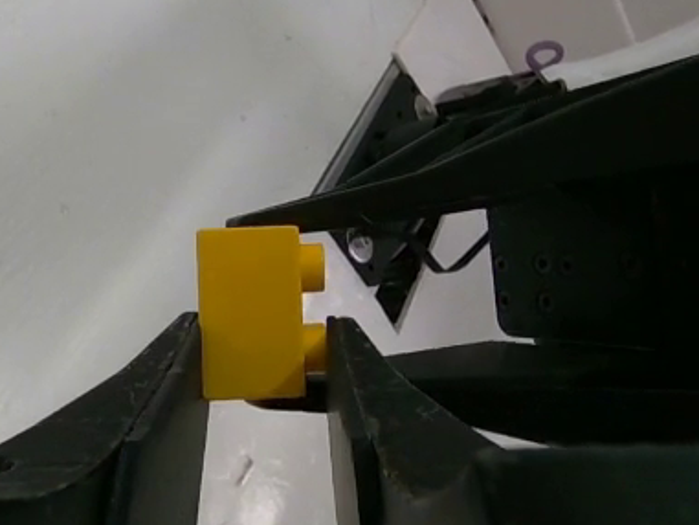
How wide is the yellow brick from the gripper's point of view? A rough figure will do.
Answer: Roughly 20 mm.
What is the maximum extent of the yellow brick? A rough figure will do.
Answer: Roughly 34 mm.
